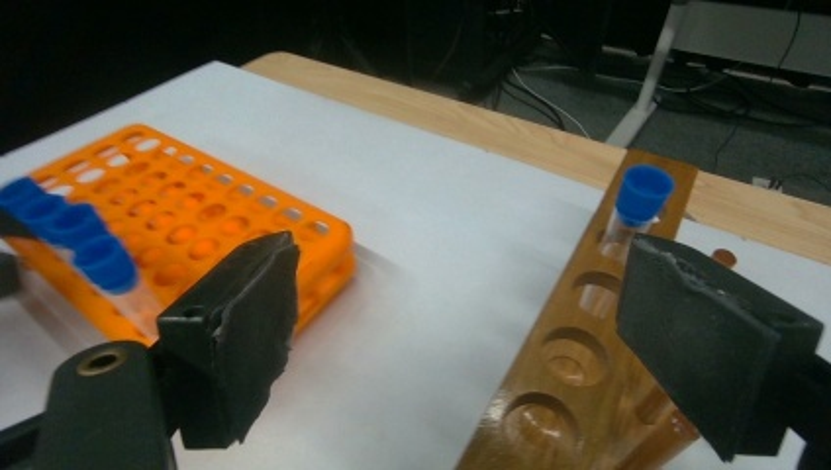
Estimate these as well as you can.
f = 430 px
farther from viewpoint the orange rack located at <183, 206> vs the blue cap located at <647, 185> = orange rack
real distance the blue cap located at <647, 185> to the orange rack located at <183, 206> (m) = 0.265
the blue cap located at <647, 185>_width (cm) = 1.4
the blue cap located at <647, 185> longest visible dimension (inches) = 0.9
